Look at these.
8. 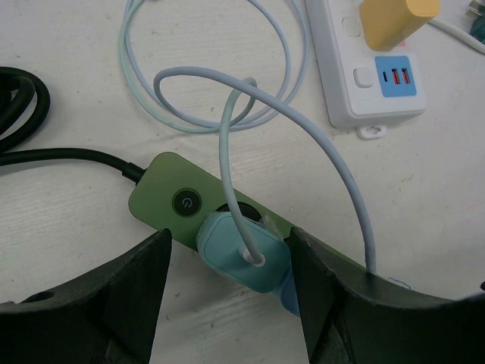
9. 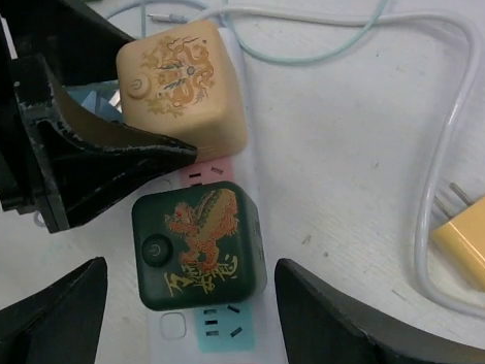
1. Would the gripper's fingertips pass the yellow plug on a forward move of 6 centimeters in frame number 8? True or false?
false
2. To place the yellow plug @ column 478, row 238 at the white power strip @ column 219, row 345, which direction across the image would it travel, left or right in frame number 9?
left
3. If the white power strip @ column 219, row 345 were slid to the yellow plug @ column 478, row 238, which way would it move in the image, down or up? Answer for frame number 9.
up
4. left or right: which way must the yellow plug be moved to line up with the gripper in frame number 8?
left
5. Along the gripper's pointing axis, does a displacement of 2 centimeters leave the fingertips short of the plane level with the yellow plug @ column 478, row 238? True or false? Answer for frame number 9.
true
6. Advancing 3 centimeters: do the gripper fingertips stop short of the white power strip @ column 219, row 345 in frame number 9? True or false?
false
